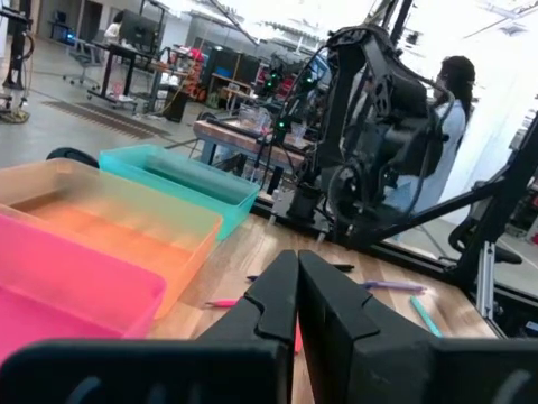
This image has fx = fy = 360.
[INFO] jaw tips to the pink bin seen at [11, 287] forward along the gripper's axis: 19.7 centimetres.
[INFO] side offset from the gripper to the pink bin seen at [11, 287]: 25.5 centimetres to the left.
